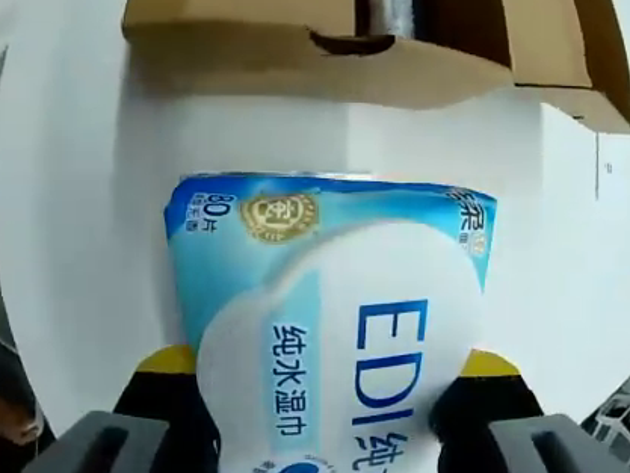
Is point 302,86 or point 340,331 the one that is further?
point 302,86

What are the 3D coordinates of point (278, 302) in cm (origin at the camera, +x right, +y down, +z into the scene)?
(-0.8, 1.4, 6.7)

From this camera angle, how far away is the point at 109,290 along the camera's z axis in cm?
16.8

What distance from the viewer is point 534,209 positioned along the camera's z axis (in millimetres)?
235

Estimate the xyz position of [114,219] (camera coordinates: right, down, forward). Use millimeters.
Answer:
(-119, -7, 162)

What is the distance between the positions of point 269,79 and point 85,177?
0.410ft

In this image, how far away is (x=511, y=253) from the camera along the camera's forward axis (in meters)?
0.235

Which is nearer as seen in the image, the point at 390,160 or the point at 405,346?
the point at 405,346

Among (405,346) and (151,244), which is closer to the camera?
(405,346)

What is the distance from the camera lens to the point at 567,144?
0.237m

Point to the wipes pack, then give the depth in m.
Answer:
(330, 336), 0.068 m

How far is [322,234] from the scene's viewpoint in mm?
70

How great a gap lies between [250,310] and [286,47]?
0.284 feet

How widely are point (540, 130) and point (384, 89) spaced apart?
18.8 centimetres

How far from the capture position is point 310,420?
0.069 metres

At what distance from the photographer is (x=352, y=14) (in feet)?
0.543

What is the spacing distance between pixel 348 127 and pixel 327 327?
145mm

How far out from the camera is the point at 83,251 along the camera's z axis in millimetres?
160
